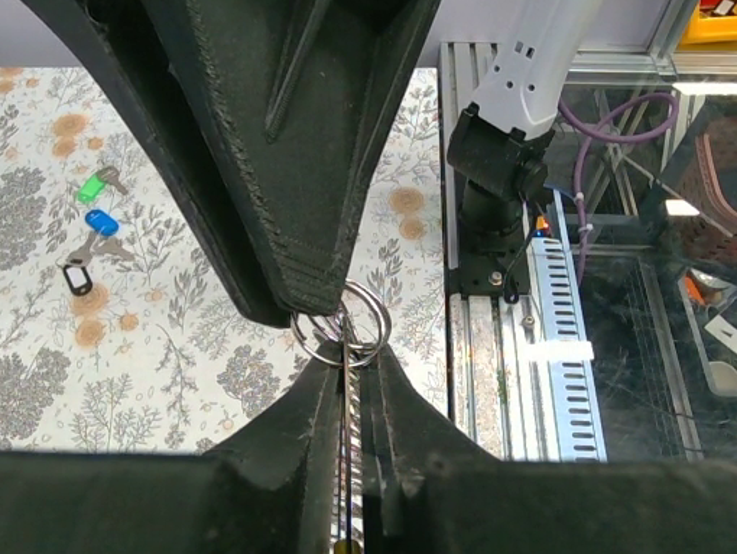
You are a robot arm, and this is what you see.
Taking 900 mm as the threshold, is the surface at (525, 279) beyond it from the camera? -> No.
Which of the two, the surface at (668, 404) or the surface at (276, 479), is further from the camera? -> The surface at (668, 404).
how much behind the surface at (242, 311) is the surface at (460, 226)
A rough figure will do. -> 491 mm.
